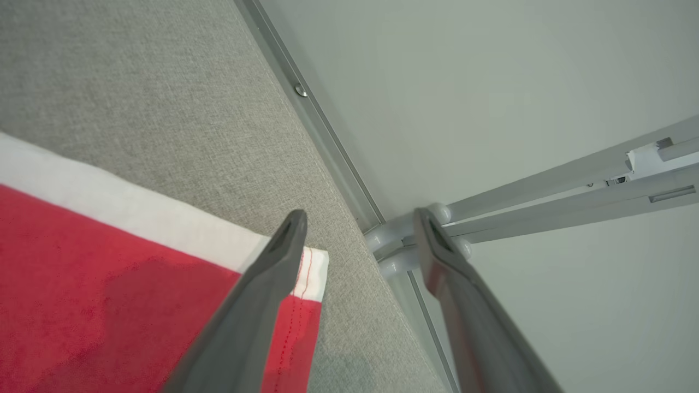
Measured from the camera, pixel (120,168) is 12.9 centimetres away.
How much farther pixel (533,304) is than pixel (256,179) from the camera: 23.7 centimetres.
Measured from the camera, pixel (405,43) is 37.4 centimetres away.
